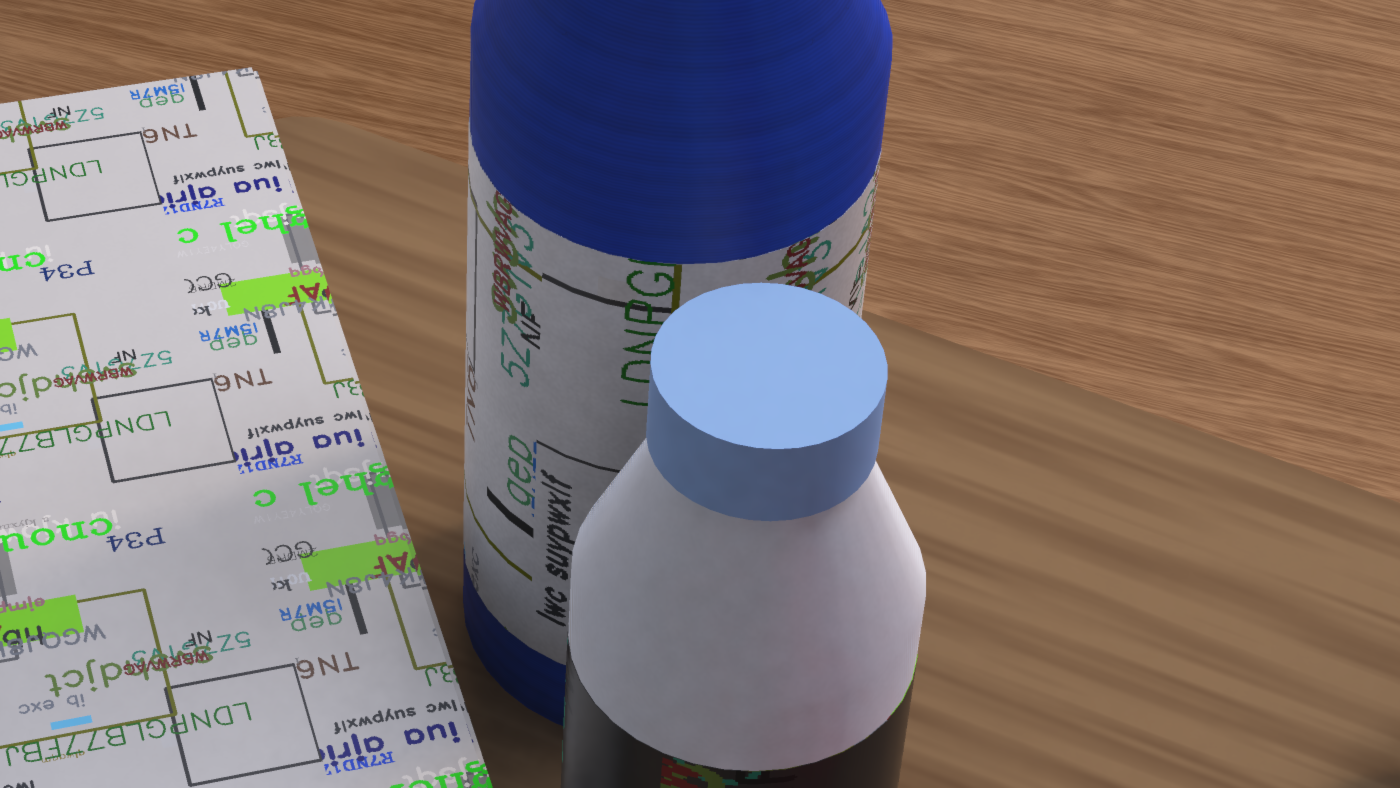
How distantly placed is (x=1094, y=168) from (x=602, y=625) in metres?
1.674

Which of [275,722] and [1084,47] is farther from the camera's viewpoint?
[1084,47]

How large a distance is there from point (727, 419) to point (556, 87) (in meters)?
0.067

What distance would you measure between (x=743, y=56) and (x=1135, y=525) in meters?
0.162

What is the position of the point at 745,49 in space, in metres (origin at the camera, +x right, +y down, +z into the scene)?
(0.006, -0.046, 0.480)

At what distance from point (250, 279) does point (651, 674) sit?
0.541 feet

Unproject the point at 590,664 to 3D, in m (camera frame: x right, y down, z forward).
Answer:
(-0.015, 0.036, 0.472)

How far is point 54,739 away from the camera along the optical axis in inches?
20.77

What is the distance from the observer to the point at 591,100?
483 millimetres

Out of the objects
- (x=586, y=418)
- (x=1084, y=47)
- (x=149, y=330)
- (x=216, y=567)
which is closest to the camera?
(x=586, y=418)

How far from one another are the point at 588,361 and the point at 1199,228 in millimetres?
1601

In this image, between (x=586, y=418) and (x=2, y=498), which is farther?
(x=2, y=498)

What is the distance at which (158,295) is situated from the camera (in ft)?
1.956

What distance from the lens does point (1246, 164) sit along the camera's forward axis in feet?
6.967

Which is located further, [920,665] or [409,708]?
[920,665]

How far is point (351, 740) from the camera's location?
531 millimetres

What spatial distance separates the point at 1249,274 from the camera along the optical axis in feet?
6.740

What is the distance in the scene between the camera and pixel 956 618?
592mm

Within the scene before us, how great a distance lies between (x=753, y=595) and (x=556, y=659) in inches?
4.39

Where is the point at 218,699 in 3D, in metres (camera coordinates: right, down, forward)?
(-0.072, 0.046, 0.535)

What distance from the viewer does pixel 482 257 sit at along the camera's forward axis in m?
0.519

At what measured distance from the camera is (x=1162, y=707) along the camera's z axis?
1.904 ft

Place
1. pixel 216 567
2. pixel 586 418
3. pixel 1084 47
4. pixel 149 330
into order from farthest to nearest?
pixel 1084 47
pixel 149 330
pixel 216 567
pixel 586 418
